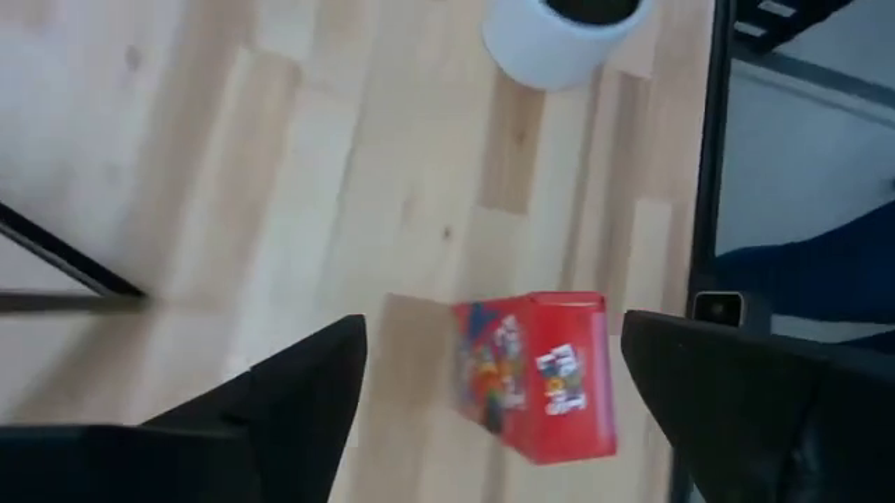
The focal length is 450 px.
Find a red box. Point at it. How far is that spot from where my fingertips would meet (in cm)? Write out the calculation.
Where the fingertips would meet: at (493, 335), depth ≈ 11.0 cm
Red box: at (533, 355), depth ≈ 19.9 cm
Forward = object depth − fingertip depth = 19.9 − 11.0 = 8.9 cm
Right of the fingertips ≈ 2.6 cm
Down from the fingertips ≈ 2.5 cm
Distance = √(forward² + right² + down²) = √(8.9² + 2.6² + 2.5²) = 9.6 cm
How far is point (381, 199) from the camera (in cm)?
32.0
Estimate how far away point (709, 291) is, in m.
0.362
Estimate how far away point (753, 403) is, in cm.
6.6
